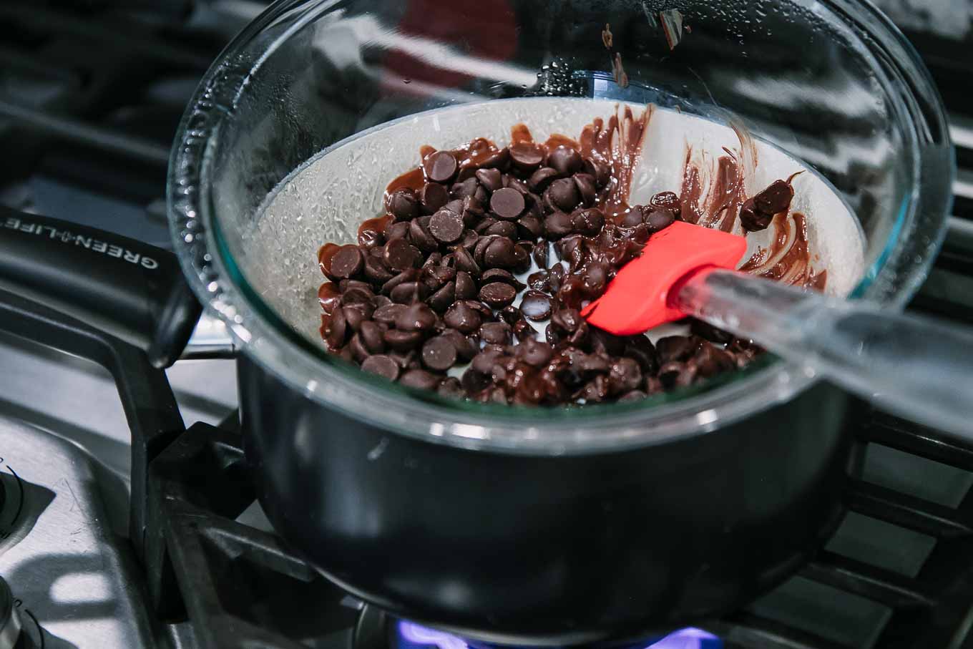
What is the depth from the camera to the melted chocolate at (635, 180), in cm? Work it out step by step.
Edges: (485, 111), (823, 253)
Real size across the line of sight: about 11.1 cm
Size in the image = sqrt((823 - 485)^2 + (253 - 111)^2) = 367 px
Focal length: about 2020 px
Depth = focal length * real size / size in the image = 2020 * 11.1 / 367 = 61.1 cm
